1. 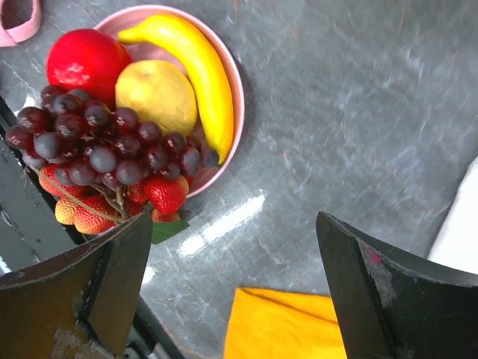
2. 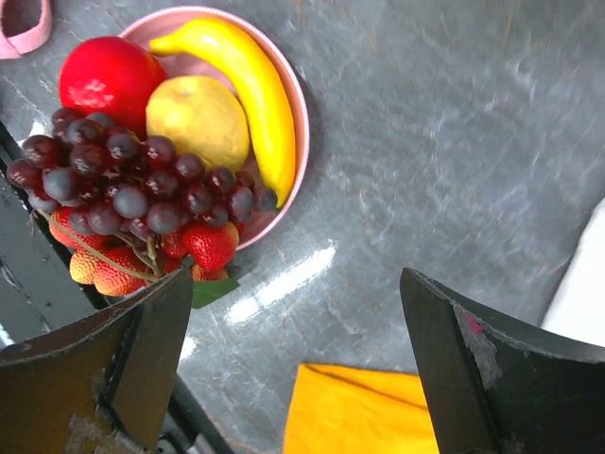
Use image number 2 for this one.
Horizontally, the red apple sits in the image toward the left.
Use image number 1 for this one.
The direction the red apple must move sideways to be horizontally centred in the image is right.
